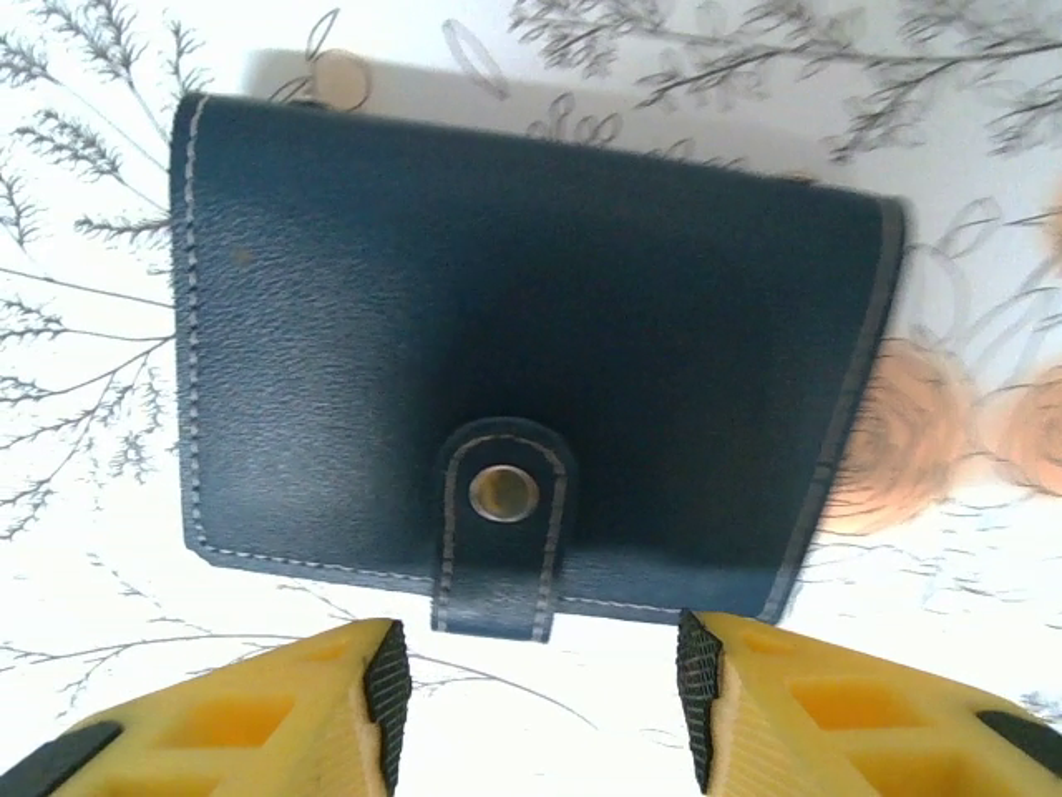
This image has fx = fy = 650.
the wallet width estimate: 101 mm
